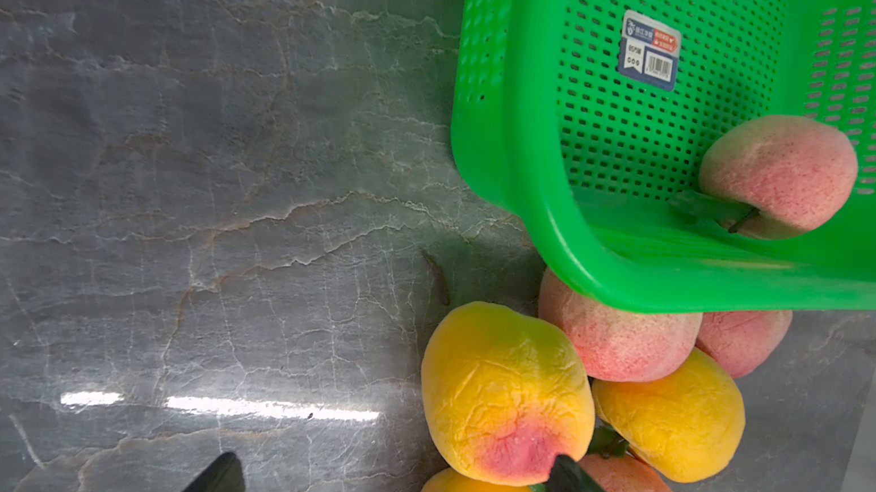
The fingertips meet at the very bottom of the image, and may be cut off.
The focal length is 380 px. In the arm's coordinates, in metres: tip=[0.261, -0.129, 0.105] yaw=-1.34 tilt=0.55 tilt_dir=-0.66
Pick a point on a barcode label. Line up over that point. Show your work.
Barcode label: pixel (658, 66)
Spot straight below the gripper: (300, 348)
Gap right in the picture ≈ 0.229 m
Gap up in the picture ≈ 0.145 m
Picture right, in the arm's axes = (cos(yaw), sin(yaw)) = (cos(-1.34), sin(-1.34)) = (0.229, -0.973)
Picture up, in the arm's axes = (-sin(yaw), cos(yaw)) = (0.973, 0.229)
Move = gap right * picture right + gap up * picture up = 0.229 * (0.229, -0.973) + 0.145 * (0.973, 0.229) = (0.194, -0.190) m
Target = tip + move = (0.261, -0.129) + (0.194, -0.190) = (0.455, -0.319) m
Length of the move = sqrt(0.194^2 + (-0.190)^2) = 0.272 m
Already lined up (within 0.02 m)? 0.272 >= 0.02, so no
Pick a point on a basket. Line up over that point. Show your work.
Basket: pixel (791, 4)
Spot straight below the gripper: (300, 348)
Gap right in the picture ≈ 0.386 m
Gap up in the picture ≈ 0.209 m
Picture right, in the arm's axes = (cos(yaw), sin(yaw)) = (cos(-1.34), sin(-1.34)) = (0.229, -0.973)
Picture up, in the arm's axes = (-sin(yaw), cos(yaw)) = (0.973, 0.229)
Move = gap right * picture right + gap up * picture up = 0.386 * (0.229, -0.973) + 0.209 * (0.973, 0.229) = (0.292, -0.328) m
Target = tip + move = (0.261, -0.129) + (0.292, -0.328) = (0.553, -0.457) m
Length of the move = sqrt(0.292^2 + (-0.328)^2) = 0.439 m
Already lined up (within 0.02 m)? 0.439 >= 0.02, so no
